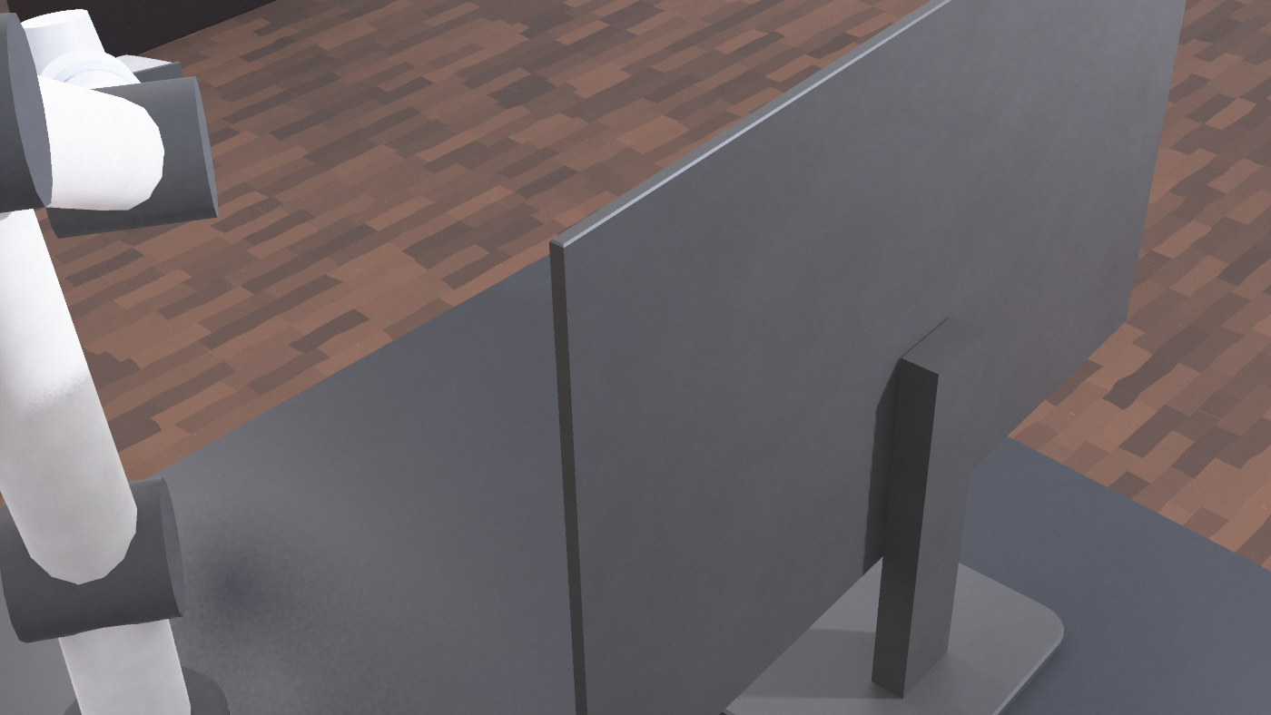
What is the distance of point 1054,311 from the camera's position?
1.156 m

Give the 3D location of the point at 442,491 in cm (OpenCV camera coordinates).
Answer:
(-14.9, 10.4, 132.5)

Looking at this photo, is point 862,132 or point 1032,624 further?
point 1032,624

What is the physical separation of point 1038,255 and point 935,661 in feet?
0.929

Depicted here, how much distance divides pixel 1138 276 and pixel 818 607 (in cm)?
174.5

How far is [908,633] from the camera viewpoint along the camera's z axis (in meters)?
1.099

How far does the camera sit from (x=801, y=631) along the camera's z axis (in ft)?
3.370

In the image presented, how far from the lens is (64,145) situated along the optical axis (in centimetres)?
80.7

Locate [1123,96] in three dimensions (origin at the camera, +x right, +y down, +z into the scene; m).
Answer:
(0.315, -0.168, 1.105)

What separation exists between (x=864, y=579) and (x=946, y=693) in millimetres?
117

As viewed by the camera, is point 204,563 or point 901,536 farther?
point 204,563

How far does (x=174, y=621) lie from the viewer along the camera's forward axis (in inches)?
47.92

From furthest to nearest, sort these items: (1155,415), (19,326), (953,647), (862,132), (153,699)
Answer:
(1155,415) → (953,647) → (153,699) → (862,132) → (19,326)

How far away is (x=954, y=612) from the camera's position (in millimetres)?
1197

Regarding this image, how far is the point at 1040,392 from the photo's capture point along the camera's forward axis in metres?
1.196

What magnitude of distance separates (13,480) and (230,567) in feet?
1.263

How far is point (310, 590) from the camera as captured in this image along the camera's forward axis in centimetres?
124.1
